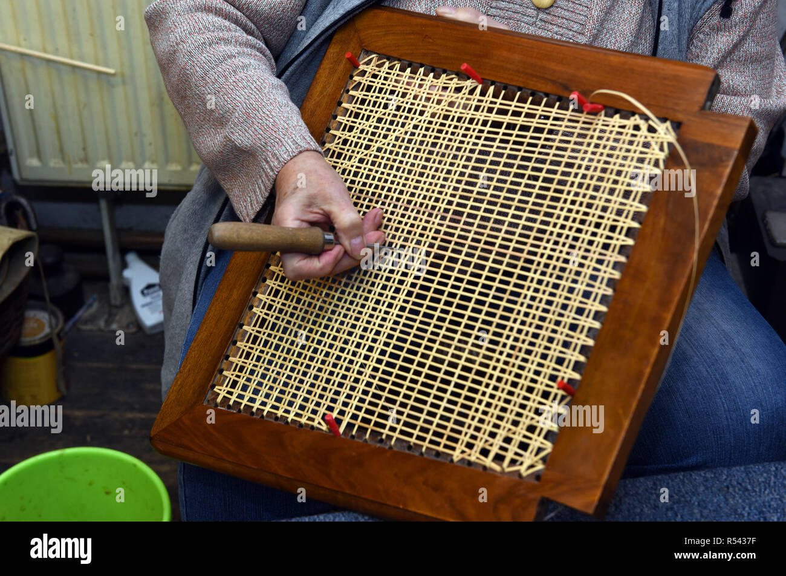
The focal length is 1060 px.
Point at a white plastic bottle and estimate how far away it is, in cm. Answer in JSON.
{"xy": [144, 293], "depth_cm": 217.5}
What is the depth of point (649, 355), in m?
0.915
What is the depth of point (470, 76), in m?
1.065
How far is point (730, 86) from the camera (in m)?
1.253
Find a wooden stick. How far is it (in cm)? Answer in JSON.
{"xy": [266, 238], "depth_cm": 97.1}
